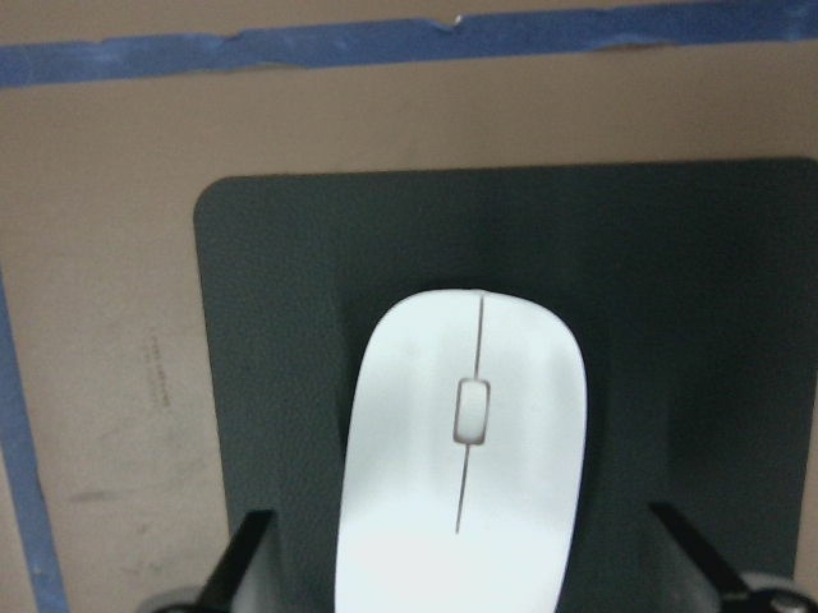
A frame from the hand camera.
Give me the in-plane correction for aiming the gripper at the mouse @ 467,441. right: 0.1 centimetres, up: 2.8 centimetres
